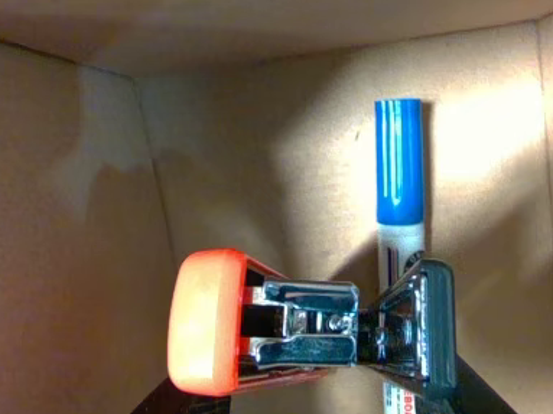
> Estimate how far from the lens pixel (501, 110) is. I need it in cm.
About 14.8 centimetres.
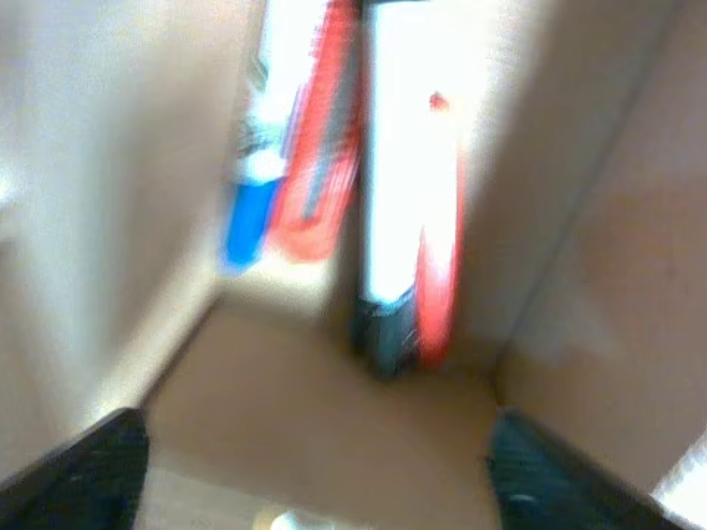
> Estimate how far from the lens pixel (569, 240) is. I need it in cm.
About 18.9 centimetres.
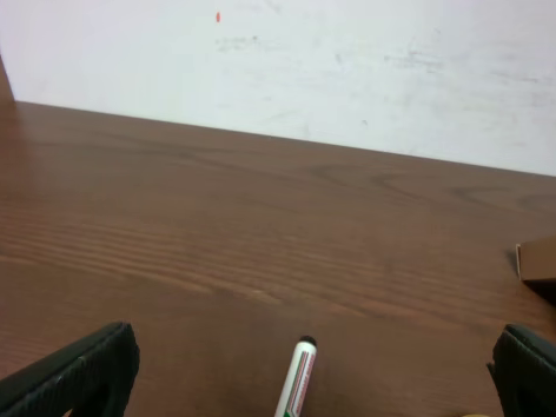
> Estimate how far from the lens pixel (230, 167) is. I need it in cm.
About 53.1 centimetres.
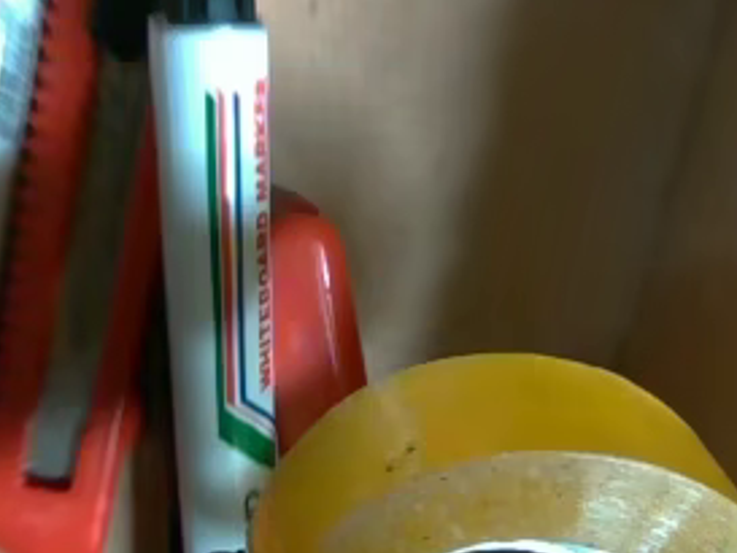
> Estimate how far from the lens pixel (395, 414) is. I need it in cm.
About 8.9 centimetres.
